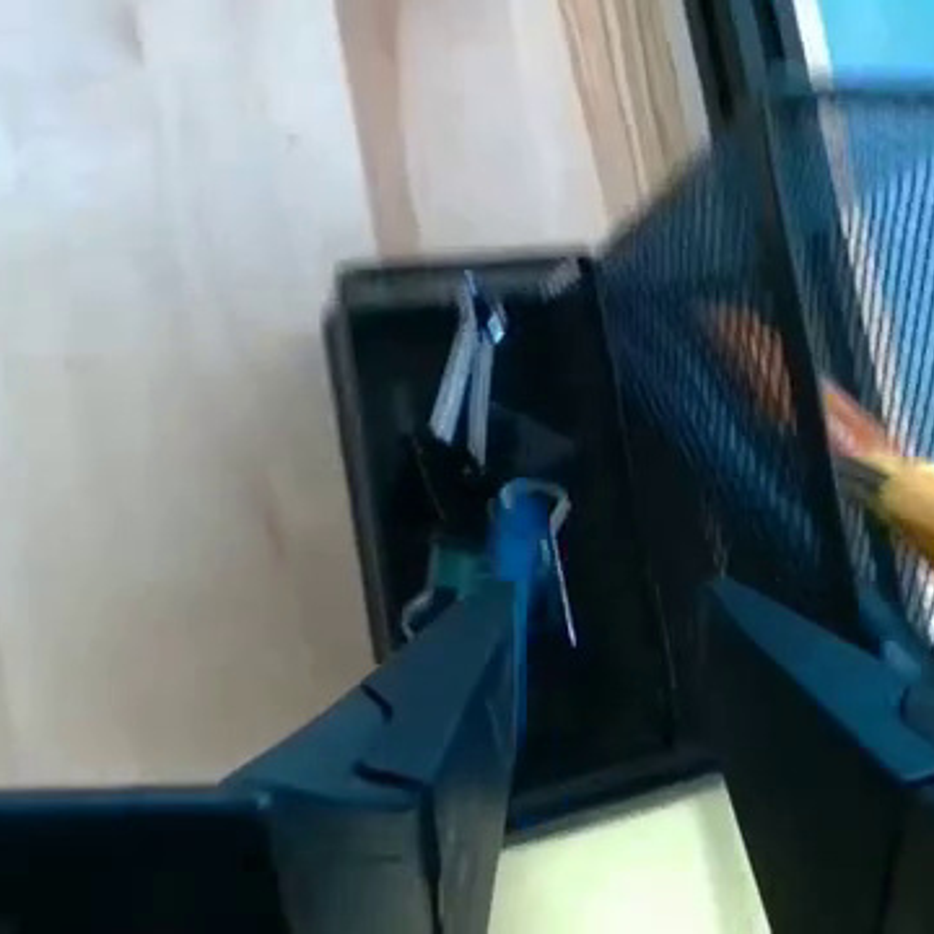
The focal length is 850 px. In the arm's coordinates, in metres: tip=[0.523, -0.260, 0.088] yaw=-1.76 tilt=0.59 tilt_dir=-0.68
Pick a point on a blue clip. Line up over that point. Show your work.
Blue clip: pixel (527, 514)
Going straight down, the gripper lands at: (474, 605)
Error right in the image ≈ 0.006 m
Error up in the image ≈ 0.018 m
Image right, in the arm's axes = (cos(yaw), sin(yaw)) = (cos(-1.76), sin(-1.76)) = (-0.188, -0.982)
Image up, in the arm's axes = (-sin(yaw), cos(yaw)) = (0.982, -0.188)
Move = error right · image right + error up · image up = 0.006 · (-0.188, -0.982) + 0.018 · (0.982, -0.188) = (0.017, -0.009) m
Target = tip + move = (0.523, -0.260) + (0.017, -0.009) = (0.540, -0.269) m
Distance to move = √(0.017² + (-0.009)²) = 0.019 m
Lined up before moving (within 0.02 m)? 0.019 < 0.02, so yes
